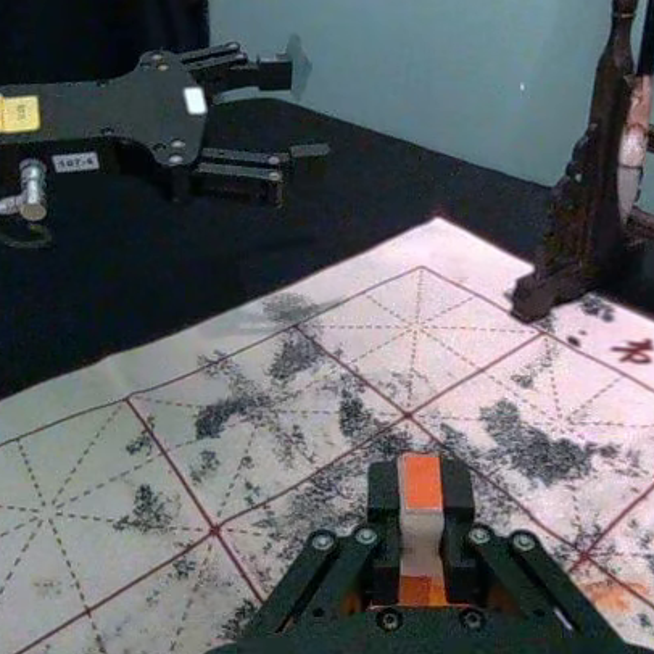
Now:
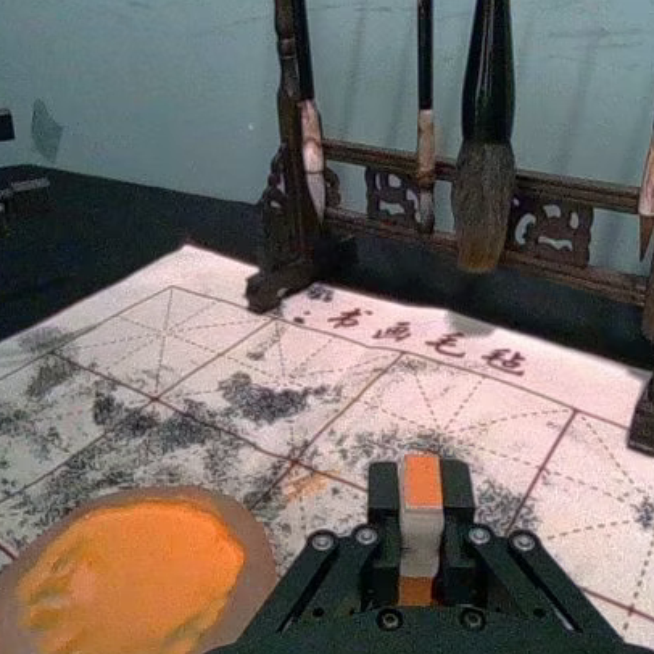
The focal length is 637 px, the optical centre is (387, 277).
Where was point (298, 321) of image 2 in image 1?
[573, 343]
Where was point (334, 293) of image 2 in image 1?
[615, 312]
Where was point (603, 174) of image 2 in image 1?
out of view
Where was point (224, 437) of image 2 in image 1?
[492, 492]
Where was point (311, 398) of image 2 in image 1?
[597, 460]
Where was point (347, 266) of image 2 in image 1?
[628, 276]
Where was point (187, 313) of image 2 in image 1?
[440, 306]
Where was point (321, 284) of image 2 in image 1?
[597, 295]
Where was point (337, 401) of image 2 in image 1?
[635, 476]
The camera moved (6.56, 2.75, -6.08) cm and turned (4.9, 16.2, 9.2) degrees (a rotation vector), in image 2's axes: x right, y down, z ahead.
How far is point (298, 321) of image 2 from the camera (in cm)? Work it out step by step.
Match in image 1: (573, 343)
Lens distortion: small
Without the rotation = (573, 343) rotated by (-4.9, -16.2, -9.2) degrees = (402, 379)
Disparity in x = 402 − 298 = 104 px
Pixels from centre = 402 − 387 = 15 px
Depth = (focal length × move right − pixels from centre × move ahead) / disparity = (637 × 6.56 − 15 × (-6.08)) / 104 = (4178.72 − (-91.2)) / 104 = 4269.92 / 104 = 41.1 cm
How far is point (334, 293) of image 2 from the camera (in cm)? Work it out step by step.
Match in image 1: (615, 312)
Lens distortion: small
Without the rotation = (615, 312) rotated by (-4.9, -16.2, -9.2) degrees = (434, 342)
Disparity in x = 434 − 334 = 100 px
Pixels from centre = 434 − 387 = 47 px
Depth = (focal length × move right − pixels from centre × move ahead) / disparity = (637 × 6.56 − 47 × (-6.08)) / 100 = (4178.72 − (-285.76)) / 100 = 4464.48 / 100 = 44.6 cm
